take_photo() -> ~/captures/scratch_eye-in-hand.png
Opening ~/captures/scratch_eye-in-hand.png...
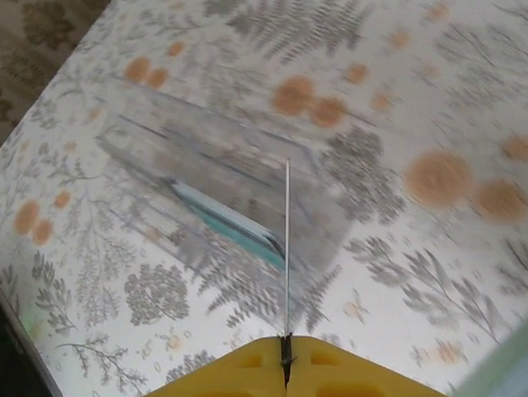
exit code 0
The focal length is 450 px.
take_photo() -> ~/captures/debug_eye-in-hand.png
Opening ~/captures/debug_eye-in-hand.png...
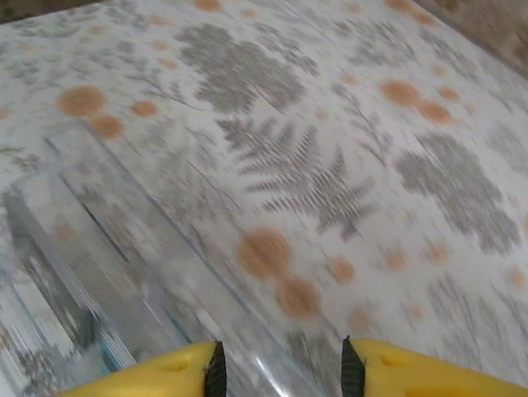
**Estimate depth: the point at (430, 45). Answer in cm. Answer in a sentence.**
In this image, the depth of the point at (430, 45) is roughly 50.9 centimeters.

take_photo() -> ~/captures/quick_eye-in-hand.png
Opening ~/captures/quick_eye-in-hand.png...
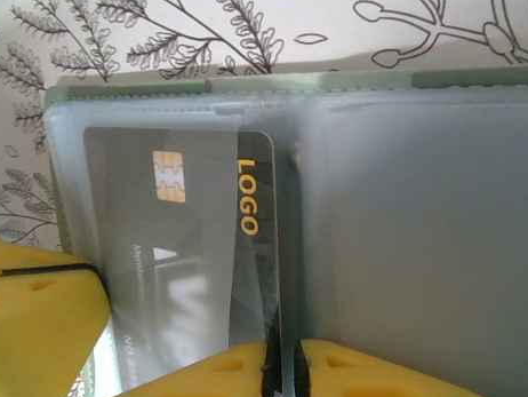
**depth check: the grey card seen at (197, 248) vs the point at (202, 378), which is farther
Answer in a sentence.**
Between the grey card seen at (197, 248) and the point at (202, 378), the more distant from the lens is the grey card seen at (197, 248).

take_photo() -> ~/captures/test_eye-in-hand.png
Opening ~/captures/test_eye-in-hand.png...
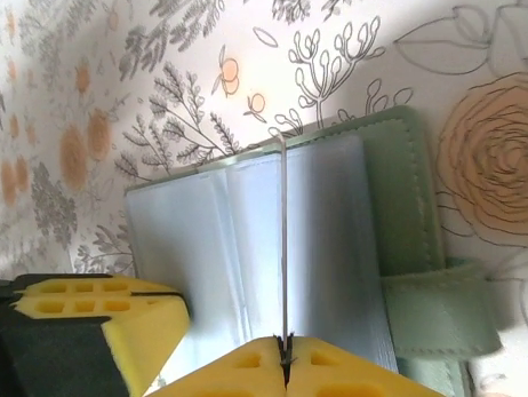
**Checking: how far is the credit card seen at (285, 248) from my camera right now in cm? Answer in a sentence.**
Seen from the camera, the credit card seen at (285, 248) lies at a depth of 14.9 centimeters.

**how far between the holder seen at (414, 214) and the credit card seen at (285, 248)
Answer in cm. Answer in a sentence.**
Measured point to point, the holder seen at (414, 214) and the credit card seen at (285, 248) are 4.7 centimeters apart.

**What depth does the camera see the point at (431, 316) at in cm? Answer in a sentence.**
From the viewpoint of this photo, the point at (431, 316) is 11.4 centimeters away.

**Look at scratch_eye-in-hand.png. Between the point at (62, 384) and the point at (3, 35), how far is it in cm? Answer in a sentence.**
The estimated distance from the point at (62, 384) to the point at (3, 35) is 45.5 centimeters.

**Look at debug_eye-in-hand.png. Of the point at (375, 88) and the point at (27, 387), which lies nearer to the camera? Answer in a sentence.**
Between the point at (375, 88) and the point at (27, 387), the one closer to the camera is the point at (27, 387).

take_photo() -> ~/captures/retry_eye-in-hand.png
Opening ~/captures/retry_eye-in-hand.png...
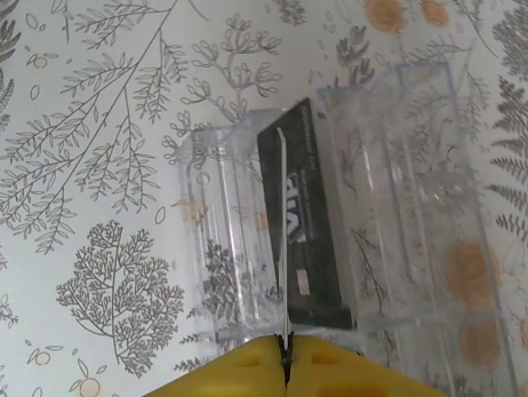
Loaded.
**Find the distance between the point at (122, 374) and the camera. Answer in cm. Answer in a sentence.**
The depth of the point at (122, 374) is 21.7 centimeters.

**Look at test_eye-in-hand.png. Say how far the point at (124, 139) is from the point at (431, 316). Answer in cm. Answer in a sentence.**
From the point at (124, 139) to the point at (431, 316) it is 18.0 centimeters.

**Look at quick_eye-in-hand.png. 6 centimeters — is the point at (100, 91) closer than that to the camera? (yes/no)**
no

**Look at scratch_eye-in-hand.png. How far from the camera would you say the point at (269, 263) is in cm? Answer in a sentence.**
The picture puts the point at (269, 263) at a depth of 33.4 centimeters.

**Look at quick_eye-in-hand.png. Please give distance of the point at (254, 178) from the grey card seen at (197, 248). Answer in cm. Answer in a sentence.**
The distance of the point at (254, 178) from the grey card seen at (197, 248) is about 2.2 centimeters.

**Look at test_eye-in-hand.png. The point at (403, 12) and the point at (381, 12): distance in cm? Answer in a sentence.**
The distance of the point at (403, 12) from the point at (381, 12) is about 0.7 centimeters.

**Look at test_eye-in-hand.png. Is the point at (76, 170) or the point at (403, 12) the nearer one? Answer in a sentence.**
Between the point at (76, 170) and the point at (403, 12), the lens is nearest to the point at (403, 12).

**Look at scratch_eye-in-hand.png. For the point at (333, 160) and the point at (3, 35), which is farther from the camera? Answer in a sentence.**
Measured from the camera, the farther of the point at (333, 160) and the point at (3, 35) is the point at (3, 35).

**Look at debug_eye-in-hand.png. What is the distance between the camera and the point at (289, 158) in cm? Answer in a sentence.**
From where the picture was taken, the point at (289, 158) is about 38.1 centimeters away.

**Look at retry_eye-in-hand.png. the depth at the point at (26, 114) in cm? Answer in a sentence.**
The picture puts the point at (26, 114) at a depth of 22.8 centimeters.

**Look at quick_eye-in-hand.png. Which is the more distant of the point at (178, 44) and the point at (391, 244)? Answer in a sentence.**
Comparing the point at (178, 44) with the point at (391, 244), the object at greater depth is the point at (178, 44).

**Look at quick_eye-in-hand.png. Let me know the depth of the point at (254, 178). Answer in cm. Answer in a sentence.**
The distance from the camera to the point at (254, 178) is 8.7 centimeters.

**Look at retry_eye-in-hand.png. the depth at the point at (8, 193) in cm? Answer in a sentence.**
From the look of it, the point at (8, 193) is 22.0 centimeters from the camera.

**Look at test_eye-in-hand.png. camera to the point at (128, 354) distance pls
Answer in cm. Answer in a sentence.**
The distance between the lens and the point at (128, 354) is 16.6 centimeters.

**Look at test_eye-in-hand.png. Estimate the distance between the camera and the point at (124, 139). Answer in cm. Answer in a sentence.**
The scene depth at the point at (124, 139) is 23.6 centimeters.

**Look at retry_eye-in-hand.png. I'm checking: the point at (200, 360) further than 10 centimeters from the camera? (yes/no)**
yes

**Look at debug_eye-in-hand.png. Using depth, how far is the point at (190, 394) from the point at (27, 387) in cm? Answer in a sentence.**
The Euclidean distance from the point at (190, 394) to the point at (27, 387) measures 23.7 centimeters.

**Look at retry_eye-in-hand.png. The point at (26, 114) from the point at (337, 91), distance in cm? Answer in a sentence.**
Measured point to point, the point at (26, 114) and the point at (337, 91) are 17.2 centimeters apart.

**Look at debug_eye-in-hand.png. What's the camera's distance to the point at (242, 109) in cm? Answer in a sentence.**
Relative to the camera, the point at (242, 109) sits at a depth of 41.0 centimeters.

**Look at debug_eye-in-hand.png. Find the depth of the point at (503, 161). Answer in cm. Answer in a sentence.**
Relative to the camera, the point at (503, 161) sits at a depth of 40.4 centimeters.

